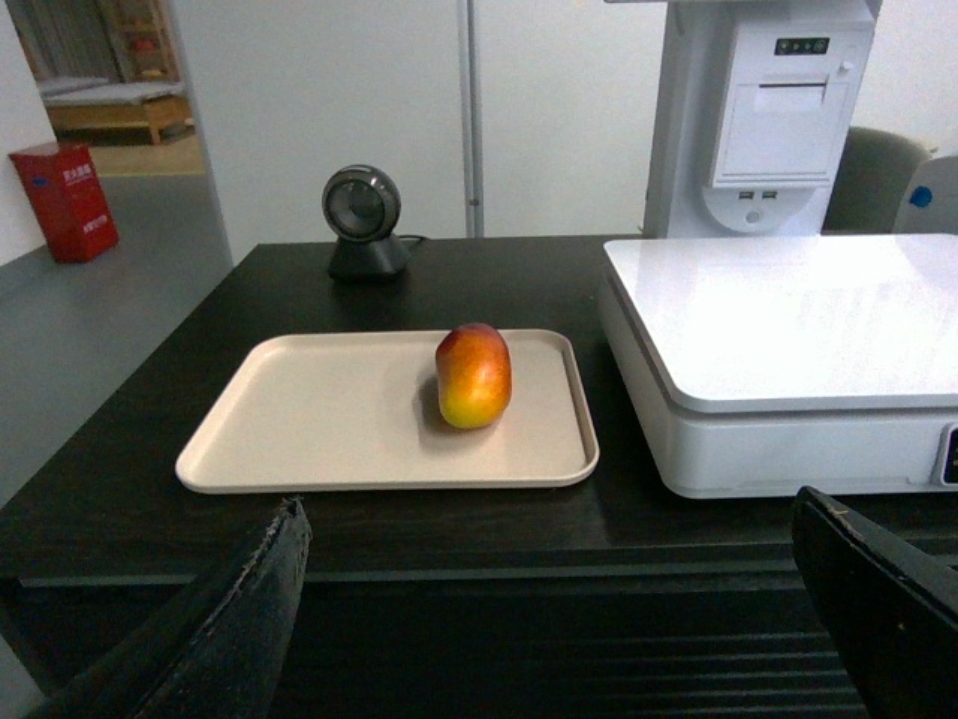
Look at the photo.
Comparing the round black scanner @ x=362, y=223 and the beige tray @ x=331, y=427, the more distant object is the round black scanner.
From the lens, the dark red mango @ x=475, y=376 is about 44.8 centimetres away.
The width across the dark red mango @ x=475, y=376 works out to 5.8 centimetres.
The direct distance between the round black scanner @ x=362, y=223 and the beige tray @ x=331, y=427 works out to 32.9 centimetres.
